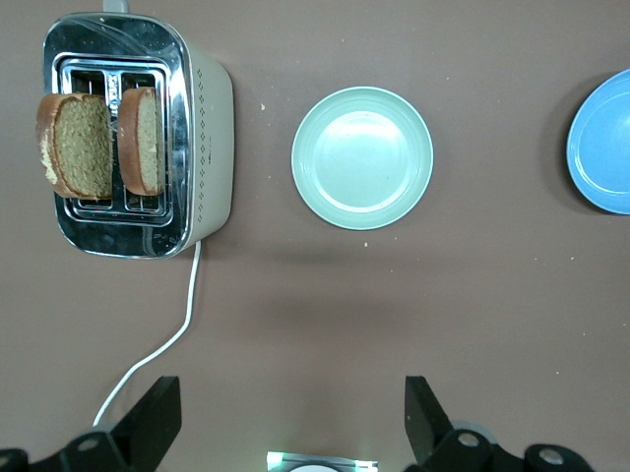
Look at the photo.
**Question:** How far must the arm move sideways so the gripper is aligned with the toaster at pixel [99, 53]? Measure in millimetres.
**Answer:** Left by 204 mm.

**Question:** How far must the arm move sideways so the gripper is aligned with the bread slice at pixel [73, 122]? Measure in millimetres.
**Answer:** Left by 226 mm.

**Question:** Guess how far the bread slice at pixel [73, 122] is from the lens. Measure in millimetres.
**Answer:** 364 mm.

**Question:** In the image, to point at the bread slice at pixel [73, 122], up or down for the end effector?
**Answer:** Up.

**Question:** How much does the wrist need to advance for the fingertips to be even with the toaster at pixel [99, 53]? Measure in millimetres.
**Answer:** 227 mm.

